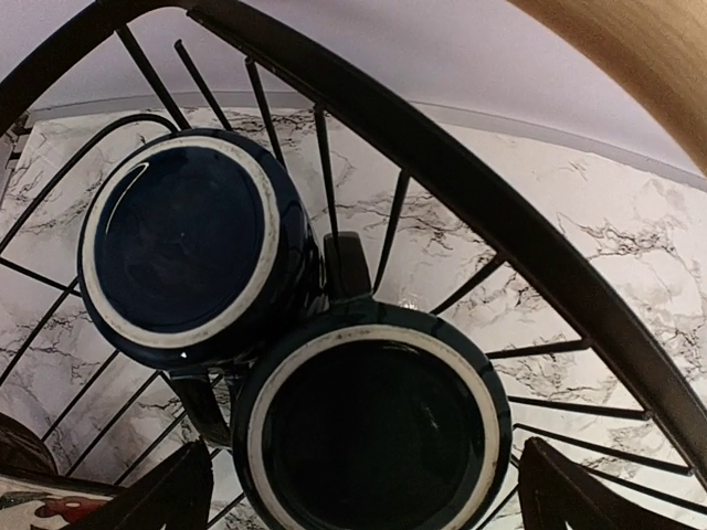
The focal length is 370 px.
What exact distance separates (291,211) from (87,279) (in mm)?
71

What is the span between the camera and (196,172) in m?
0.108

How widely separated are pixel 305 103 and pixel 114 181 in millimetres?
171

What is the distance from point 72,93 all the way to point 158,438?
12.00 inches

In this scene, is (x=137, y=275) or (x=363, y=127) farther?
(x=137, y=275)

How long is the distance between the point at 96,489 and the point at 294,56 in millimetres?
197

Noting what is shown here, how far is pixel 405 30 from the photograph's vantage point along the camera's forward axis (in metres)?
0.191

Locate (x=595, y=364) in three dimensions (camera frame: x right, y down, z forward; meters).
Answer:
(0.154, 0.061, 0.205)

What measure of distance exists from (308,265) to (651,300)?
0.829ft

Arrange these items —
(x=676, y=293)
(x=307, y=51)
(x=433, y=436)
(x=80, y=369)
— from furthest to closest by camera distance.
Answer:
1. (x=676, y=293)
2. (x=80, y=369)
3. (x=433, y=436)
4. (x=307, y=51)

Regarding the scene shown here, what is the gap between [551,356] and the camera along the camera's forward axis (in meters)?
0.206

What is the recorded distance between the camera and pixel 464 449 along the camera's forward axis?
0.093 meters

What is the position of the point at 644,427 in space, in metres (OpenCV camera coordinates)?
(0.200, 0.110, 0.194)

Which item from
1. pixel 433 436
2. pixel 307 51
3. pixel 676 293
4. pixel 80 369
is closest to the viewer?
pixel 307 51

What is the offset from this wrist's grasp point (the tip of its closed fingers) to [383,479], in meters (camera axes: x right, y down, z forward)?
(0.005, 0.004, -0.001)

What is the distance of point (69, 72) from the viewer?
0.711ft

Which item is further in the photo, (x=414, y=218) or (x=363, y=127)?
(x=414, y=218)

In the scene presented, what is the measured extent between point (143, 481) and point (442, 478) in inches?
3.06

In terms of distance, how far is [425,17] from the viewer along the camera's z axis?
0.179 m

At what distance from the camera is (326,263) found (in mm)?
133

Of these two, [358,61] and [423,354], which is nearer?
[423,354]

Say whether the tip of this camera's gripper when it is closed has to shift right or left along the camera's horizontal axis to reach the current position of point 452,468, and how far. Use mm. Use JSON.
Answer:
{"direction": "right", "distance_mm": 25}

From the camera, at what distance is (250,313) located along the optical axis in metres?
0.100

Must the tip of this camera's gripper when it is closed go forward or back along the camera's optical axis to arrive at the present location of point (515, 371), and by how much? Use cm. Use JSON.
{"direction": "forward", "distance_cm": 11.1}

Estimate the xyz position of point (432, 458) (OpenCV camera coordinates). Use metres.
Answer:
(0.020, 0.051, 0.093)

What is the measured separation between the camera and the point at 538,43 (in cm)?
18.0

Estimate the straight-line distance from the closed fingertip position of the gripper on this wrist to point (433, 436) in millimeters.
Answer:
21
